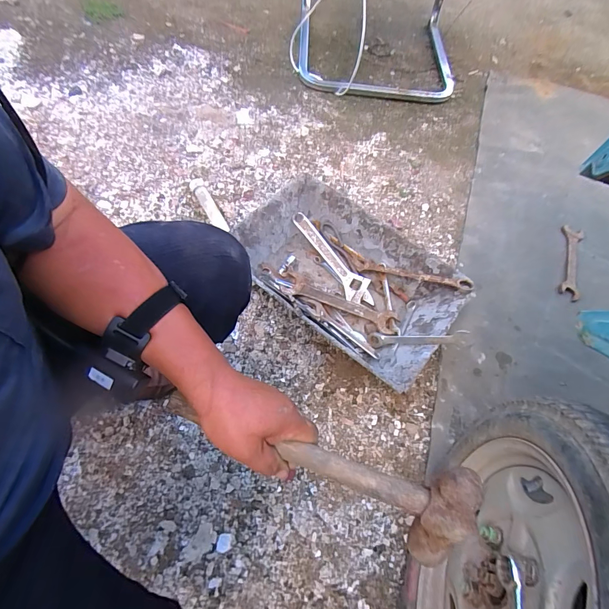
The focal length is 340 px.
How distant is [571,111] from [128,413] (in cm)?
153.5

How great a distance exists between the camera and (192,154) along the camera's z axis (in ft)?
3.279

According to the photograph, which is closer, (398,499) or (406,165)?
(398,499)

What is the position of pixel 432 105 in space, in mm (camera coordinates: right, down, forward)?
(418, -649, 1124)

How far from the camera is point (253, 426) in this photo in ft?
1.015

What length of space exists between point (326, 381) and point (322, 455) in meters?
0.394

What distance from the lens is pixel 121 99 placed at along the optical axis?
1081 mm

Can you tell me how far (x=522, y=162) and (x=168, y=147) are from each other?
1.057m

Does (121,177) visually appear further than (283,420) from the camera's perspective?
Yes

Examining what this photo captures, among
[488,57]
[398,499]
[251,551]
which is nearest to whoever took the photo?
[398,499]

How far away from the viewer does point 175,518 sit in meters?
0.591

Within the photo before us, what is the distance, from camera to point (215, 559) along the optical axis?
1.845ft

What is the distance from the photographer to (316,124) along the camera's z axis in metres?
1.077

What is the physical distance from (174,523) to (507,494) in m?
0.519

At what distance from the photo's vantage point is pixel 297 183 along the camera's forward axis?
0.822 metres

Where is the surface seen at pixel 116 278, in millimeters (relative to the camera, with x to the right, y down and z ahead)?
(-165, -22, 301)

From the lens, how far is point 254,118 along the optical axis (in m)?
1.082

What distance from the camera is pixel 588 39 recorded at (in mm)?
1334

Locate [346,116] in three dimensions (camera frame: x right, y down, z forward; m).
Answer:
(0.134, -0.596, 1.093)

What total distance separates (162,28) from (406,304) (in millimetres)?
1380

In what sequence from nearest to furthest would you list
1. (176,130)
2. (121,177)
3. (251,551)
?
1. (251,551)
2. (121,177)
3. (176,130)

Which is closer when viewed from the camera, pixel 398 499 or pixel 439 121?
pixel 398 499

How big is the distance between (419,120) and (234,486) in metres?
1.147
